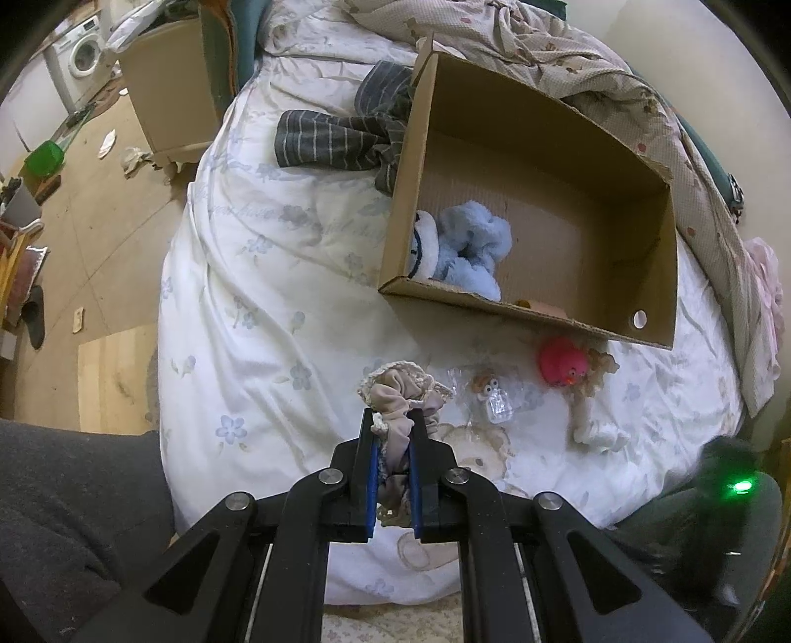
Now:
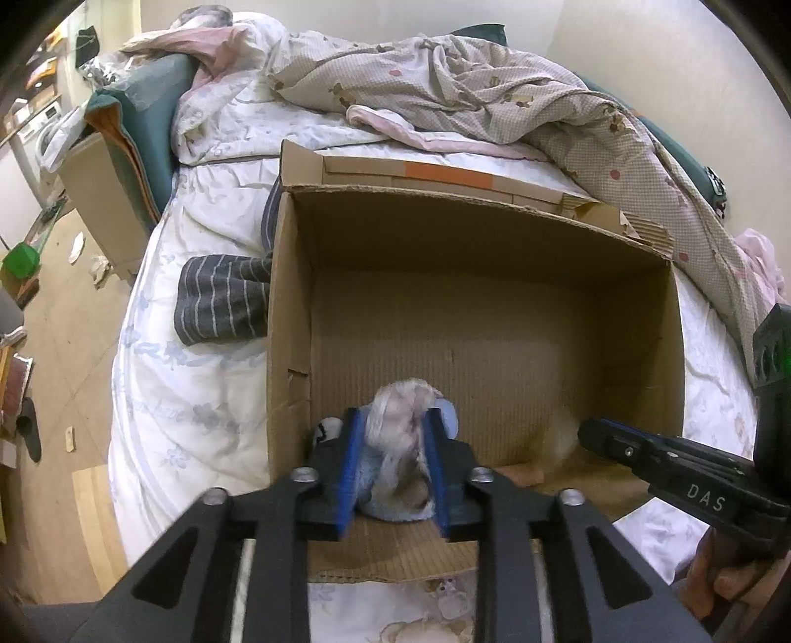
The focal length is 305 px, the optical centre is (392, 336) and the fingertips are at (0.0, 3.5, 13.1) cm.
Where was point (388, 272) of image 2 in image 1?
[466, 141]
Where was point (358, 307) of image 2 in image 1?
[443, 156]
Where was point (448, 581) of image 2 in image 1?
[494, 383]
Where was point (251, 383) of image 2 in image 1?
[340, 199]
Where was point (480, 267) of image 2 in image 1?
[533, 155]
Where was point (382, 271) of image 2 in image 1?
[462, 140]
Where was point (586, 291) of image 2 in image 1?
[604, 204]
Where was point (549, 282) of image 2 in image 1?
[577, 185]
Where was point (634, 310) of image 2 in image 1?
[639, 222]
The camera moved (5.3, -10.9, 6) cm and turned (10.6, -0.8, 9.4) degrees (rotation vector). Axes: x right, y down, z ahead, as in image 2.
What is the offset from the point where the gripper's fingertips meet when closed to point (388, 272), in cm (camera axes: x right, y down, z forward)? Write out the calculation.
In image 1: (466, 141)
Lens distortion: too large to triangulate
Estimated depth: about 23.1 cm
Right of the camera = (x - centre x) * depth / focal length = (388 - 392) * 23.1 / 305 = -0.3 cm
Down from the camera = (y - centre y) * depth / focal length = (272 - 336) * 23.1 / 305 = -4.8 cm
Offset = (right, down, depth) - fingertips = (-0.3, -4.8, 23.1) - (0.0, 3.5, 13.1) = (-0.3, -8.3, 10.0) cm
Between the fingers? no
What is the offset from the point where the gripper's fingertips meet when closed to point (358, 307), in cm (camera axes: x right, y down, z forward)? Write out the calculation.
In image 1: (443, 156)
Lens distortion: too large to triangulate
Estimated depth: about 22.5 cm
Right of the camera = (x - centre x) * depth / focal length = (358 - 392) * 22.5 / 305 = -2.5 cm
Down from the camera = (y - centre y) * depth / focal length = (307 - 336) * 22.5 / 305 = -2.1 cm
Offset = (right, down, depth) - fingertips = (-2.5, -2.1, 22.5) - (0.0, 3.5, 13.1) = (-2.5, -5.6, 9.4) cm
Between the fingers? no
